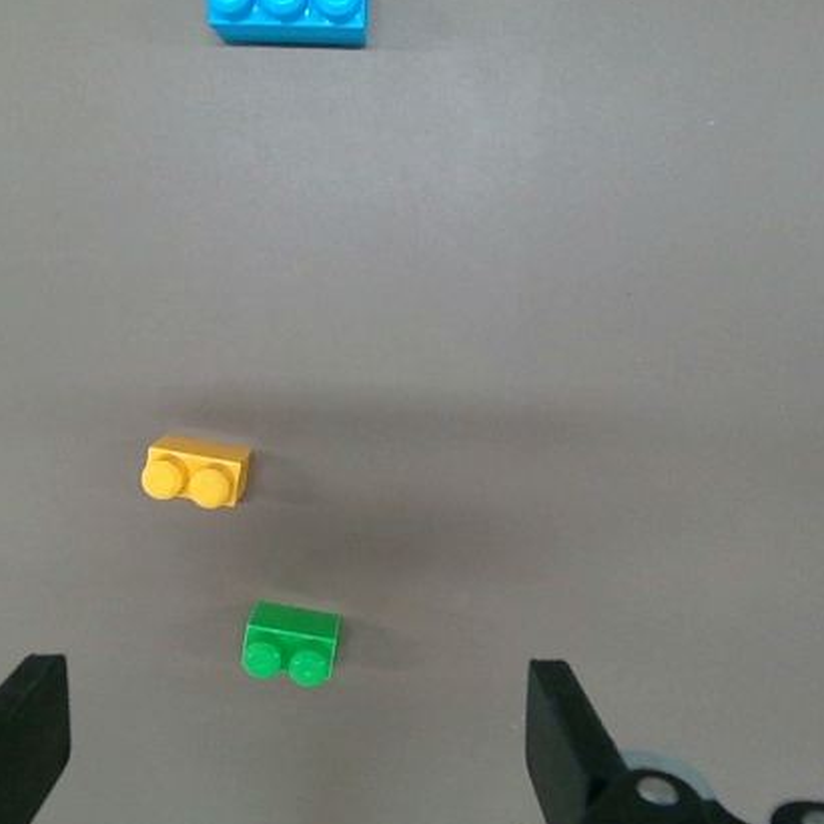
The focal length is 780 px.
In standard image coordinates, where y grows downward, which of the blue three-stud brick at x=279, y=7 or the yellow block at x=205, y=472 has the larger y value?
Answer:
the yellow block
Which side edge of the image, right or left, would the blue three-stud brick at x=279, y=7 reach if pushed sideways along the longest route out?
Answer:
right
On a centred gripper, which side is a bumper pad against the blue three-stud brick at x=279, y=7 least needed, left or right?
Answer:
right
